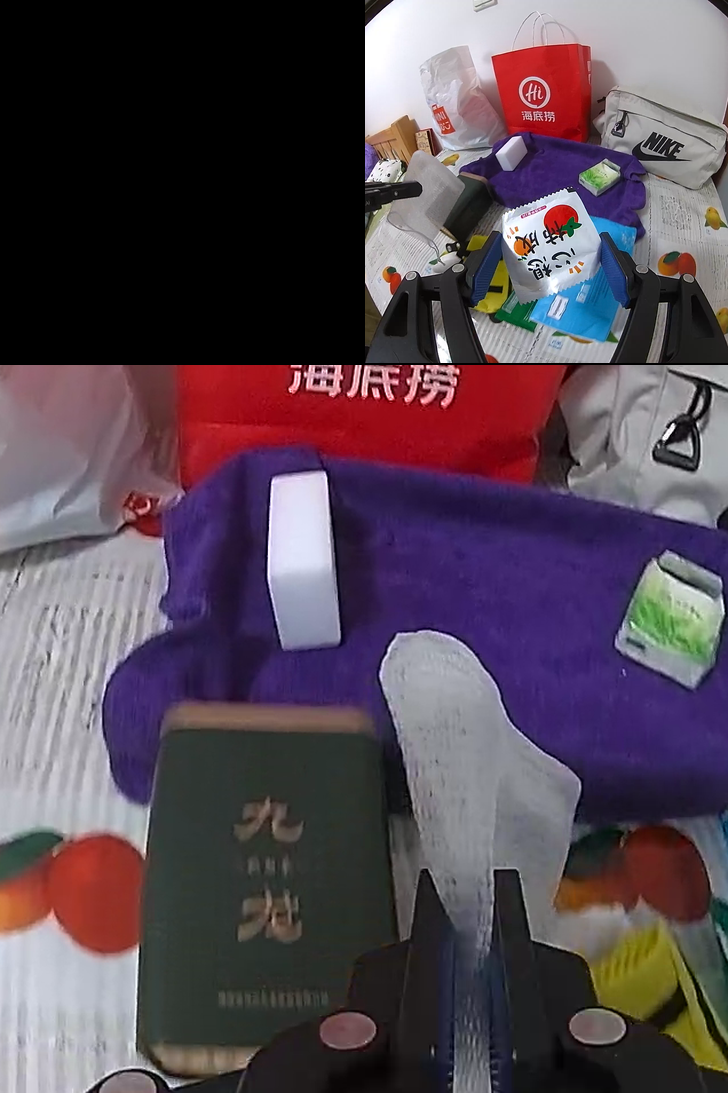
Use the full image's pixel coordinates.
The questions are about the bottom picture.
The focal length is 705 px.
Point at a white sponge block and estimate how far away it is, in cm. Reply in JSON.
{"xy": [303, 558], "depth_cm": 30.3}
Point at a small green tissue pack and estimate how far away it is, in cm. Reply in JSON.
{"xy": [676, 622], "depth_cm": 38.9}
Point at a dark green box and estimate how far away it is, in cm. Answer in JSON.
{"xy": [265, 877], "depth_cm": 20.0}
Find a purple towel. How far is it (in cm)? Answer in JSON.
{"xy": [475, 602], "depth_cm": 39.3}
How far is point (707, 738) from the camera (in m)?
0.37
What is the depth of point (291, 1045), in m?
0.07
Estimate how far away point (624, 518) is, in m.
0.44
